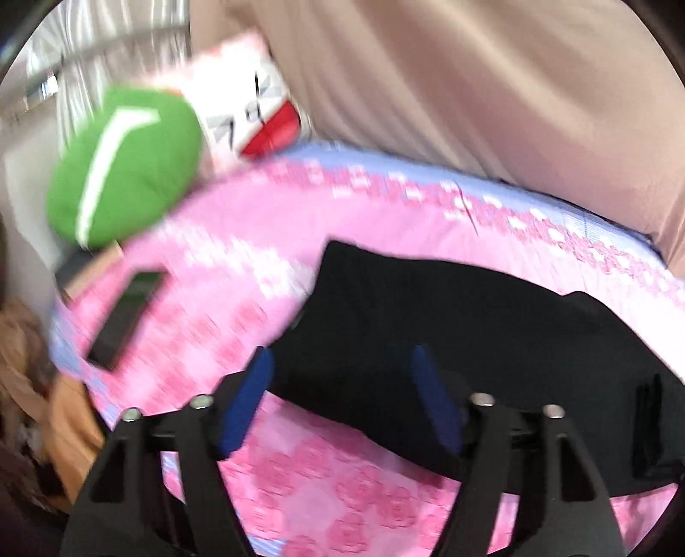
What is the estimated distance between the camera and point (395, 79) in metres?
0.401

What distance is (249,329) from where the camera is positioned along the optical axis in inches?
9.76

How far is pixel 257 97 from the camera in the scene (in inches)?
18.53

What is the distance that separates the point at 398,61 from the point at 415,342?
0.493 metres

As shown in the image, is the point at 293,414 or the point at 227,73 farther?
the point at 227,73

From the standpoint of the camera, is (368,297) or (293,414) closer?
(293,414)

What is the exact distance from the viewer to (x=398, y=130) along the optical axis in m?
0.499

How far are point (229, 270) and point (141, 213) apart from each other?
0.823ft

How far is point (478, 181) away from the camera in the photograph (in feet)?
1.602

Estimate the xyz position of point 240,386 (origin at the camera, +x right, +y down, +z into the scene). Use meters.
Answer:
(-0.035, 0.038, 0.083)

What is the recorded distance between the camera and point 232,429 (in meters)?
0.068

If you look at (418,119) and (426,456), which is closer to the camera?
(426,456)

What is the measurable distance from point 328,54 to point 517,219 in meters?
0.506

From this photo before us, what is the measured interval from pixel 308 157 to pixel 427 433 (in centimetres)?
62.0

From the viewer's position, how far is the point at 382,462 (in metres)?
0.156

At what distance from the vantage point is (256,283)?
0.293 meters

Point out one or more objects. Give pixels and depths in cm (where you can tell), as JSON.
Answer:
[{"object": "dark phone", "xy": [129, 312], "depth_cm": 24.6}, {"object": "beige curtain", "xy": [492, 94], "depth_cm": 30.6}, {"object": "white cartoon-face cushion", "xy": [253, 111], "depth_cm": 48.0}, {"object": "green pillow", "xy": [124, 171]}, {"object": "black pants", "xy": [450, 326], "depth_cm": 22.0}, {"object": "pink rose-print bedsheet", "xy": [266, 239], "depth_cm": 35.5}]

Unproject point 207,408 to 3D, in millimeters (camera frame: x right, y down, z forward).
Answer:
(-42, 41, 69)
